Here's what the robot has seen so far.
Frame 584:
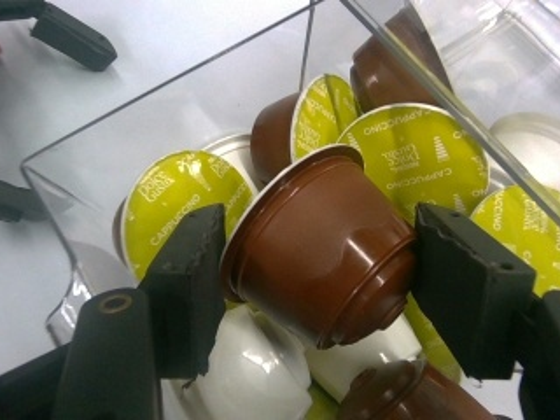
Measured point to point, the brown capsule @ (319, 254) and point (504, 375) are 43 millimeters apart.
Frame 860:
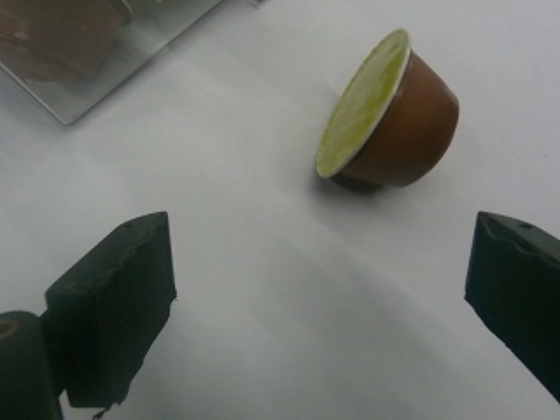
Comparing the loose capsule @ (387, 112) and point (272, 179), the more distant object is point (272, 179).
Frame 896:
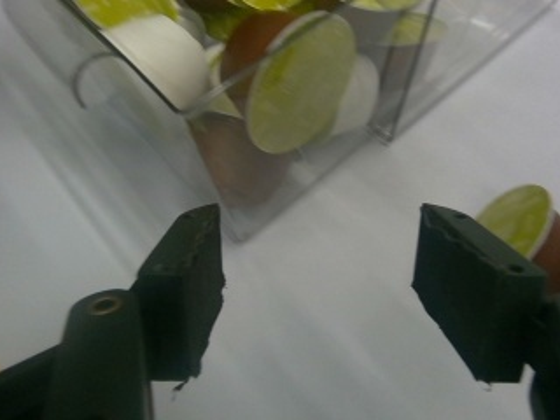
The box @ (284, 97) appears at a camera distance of 129 millimeters.
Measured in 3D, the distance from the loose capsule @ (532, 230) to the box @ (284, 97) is 104 millimeters.
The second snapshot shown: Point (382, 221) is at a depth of 145 millimeters.
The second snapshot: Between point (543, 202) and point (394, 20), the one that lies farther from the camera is point (394, 20).
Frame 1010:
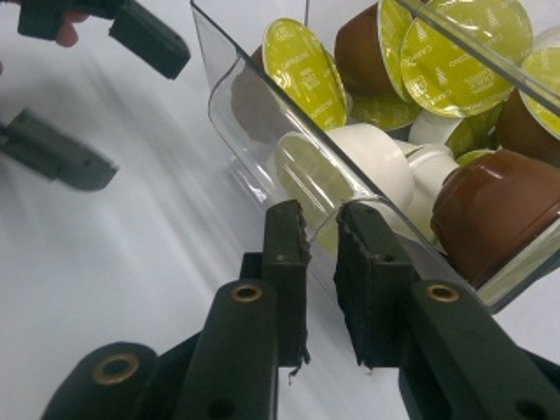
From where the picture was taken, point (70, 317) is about 185 millimeters away.
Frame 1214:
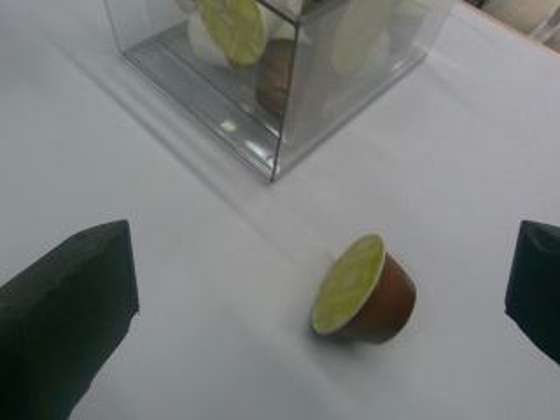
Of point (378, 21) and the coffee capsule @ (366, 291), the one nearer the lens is the coffee capsule @ (366, 291).
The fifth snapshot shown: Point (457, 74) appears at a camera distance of 311 millimeters.
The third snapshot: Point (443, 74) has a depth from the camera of 239 millimeters.
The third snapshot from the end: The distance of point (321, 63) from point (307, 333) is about 110 millimeters.
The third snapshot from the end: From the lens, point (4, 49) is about 273 millimeters away.
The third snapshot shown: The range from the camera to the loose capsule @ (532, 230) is 139 millimeters.
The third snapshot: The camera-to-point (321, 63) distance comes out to 130 millimeters.
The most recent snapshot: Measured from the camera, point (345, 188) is 242 millimeters away.
